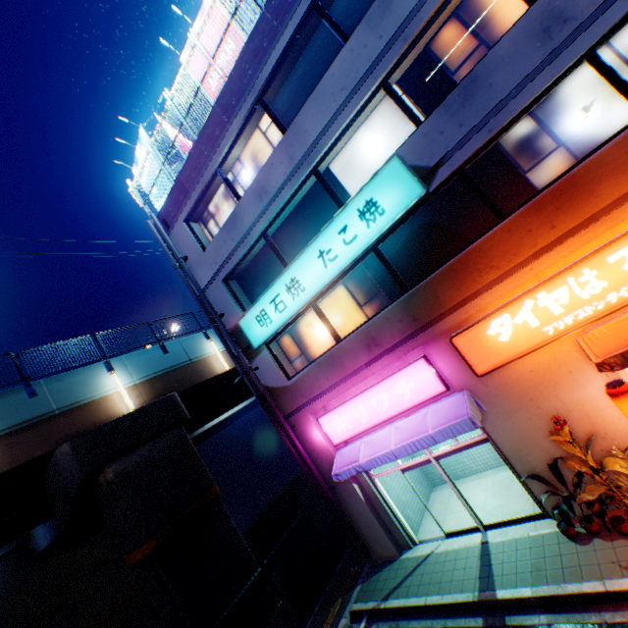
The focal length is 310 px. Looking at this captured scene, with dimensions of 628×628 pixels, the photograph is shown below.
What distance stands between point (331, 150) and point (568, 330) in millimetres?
7452

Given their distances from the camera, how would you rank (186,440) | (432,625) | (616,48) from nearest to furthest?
(616,48)
(432,625)
(186,440)

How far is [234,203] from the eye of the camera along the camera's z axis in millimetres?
11875

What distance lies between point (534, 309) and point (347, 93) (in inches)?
280

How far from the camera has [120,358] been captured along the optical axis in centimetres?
1360

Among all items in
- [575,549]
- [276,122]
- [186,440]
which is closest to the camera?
[575,549]

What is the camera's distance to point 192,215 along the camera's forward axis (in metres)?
12.5

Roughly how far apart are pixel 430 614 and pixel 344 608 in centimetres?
306

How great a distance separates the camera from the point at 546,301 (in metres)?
6.98

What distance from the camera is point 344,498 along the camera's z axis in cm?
1103

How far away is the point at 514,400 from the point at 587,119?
250 inches

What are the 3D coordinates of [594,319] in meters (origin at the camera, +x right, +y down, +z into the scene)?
(5.87, 0.11, 6.58)

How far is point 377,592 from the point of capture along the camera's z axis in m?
9.50

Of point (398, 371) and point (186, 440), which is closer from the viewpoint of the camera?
point (398, 371)

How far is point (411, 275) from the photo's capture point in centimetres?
896

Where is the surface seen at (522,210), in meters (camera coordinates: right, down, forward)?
(4.51, -2.24, 6.80)

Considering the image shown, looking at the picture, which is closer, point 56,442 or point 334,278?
point 334,278

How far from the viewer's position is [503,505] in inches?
371

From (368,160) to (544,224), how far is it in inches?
186

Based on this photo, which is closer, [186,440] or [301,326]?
[301,326]

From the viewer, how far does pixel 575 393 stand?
717cm

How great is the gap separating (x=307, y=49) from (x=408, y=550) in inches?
627

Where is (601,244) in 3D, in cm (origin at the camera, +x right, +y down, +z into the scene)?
(587, -141, 640)
